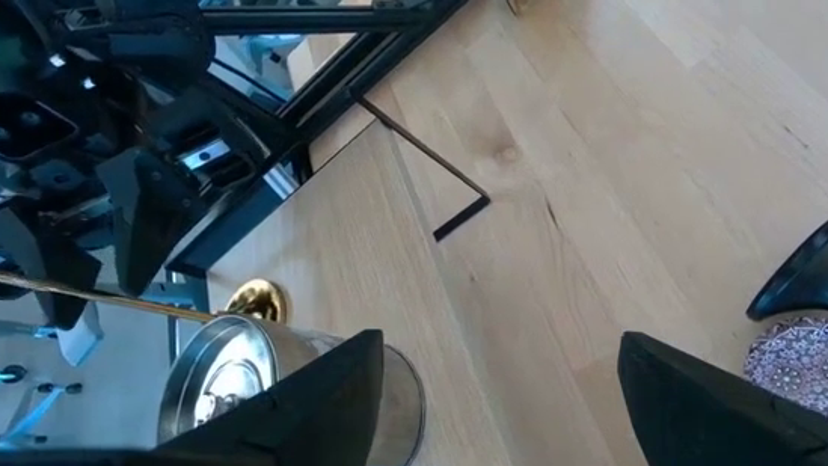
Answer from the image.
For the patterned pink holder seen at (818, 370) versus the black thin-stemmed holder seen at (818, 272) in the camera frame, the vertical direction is down.
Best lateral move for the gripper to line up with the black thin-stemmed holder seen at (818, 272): right.
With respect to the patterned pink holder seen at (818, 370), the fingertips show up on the left side of the frame.
